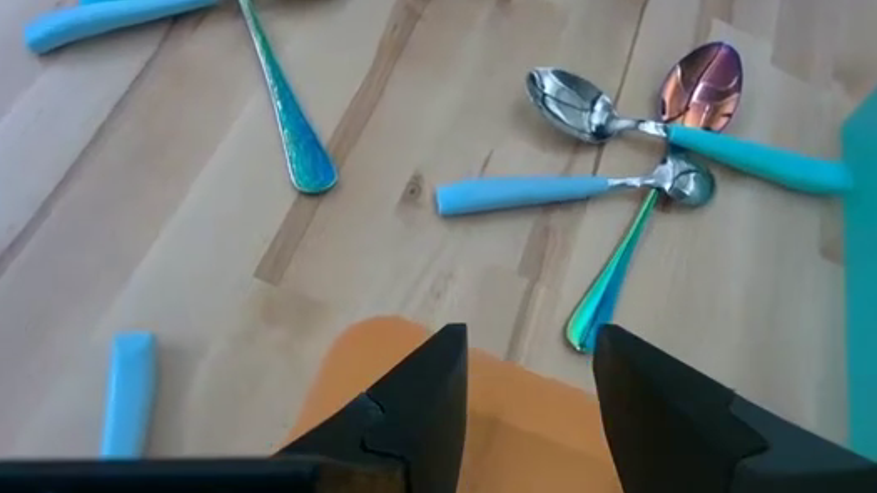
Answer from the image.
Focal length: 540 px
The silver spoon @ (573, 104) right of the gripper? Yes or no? yes
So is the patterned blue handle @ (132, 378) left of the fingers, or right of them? The answer is left.
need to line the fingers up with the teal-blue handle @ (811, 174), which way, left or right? From what I can see, right.
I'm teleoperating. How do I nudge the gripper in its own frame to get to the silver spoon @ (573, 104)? The hand-frame displacement from the fingertips to the silver spoon @ (573, 104) is 3.5 cm right, 3.2 cm up and 19.2 cm forward.
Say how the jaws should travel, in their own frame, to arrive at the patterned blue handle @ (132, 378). The gripper should go 14.4 cm left, 5.9 cm down and 7.8 cm forward.
